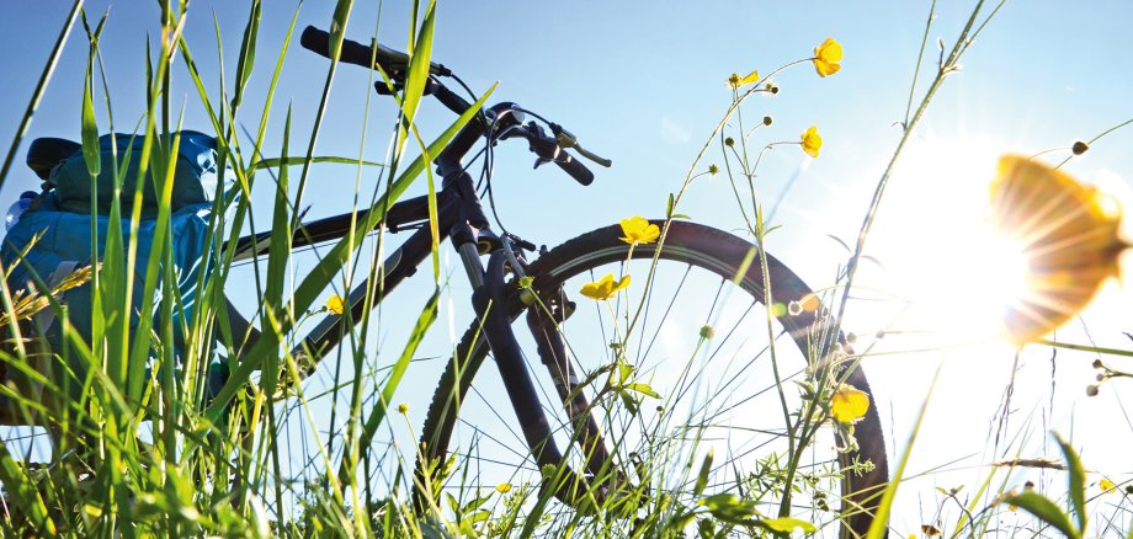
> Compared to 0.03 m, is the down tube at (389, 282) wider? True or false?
True
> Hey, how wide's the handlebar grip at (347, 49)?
0.03 m
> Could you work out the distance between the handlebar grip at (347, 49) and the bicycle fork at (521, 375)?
0.53 m
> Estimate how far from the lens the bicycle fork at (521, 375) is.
1.21 m
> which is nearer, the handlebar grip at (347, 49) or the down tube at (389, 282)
The handlebar grip
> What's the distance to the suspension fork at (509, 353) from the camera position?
1.25 m
